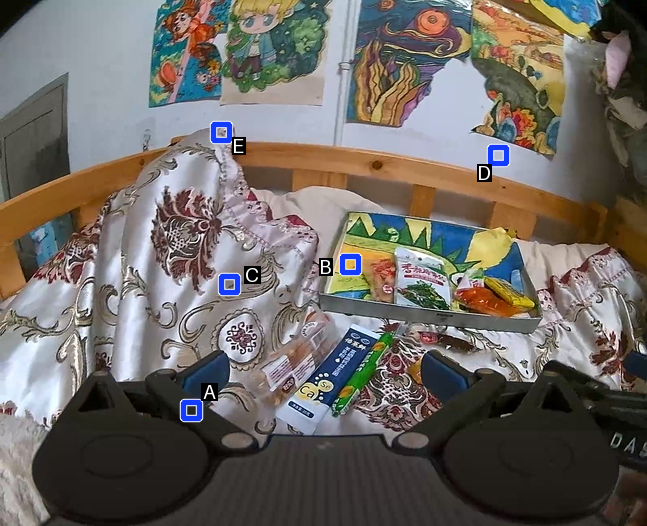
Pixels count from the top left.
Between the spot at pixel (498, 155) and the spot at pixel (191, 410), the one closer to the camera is the spot at pixel (191, 410).
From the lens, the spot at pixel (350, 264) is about 525 millimeters away.
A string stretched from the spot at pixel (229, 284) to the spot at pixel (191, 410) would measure 343 millimeters.
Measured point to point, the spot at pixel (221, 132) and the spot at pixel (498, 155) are 620 millimeters apart.
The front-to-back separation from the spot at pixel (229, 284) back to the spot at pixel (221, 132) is 153 millimeters.
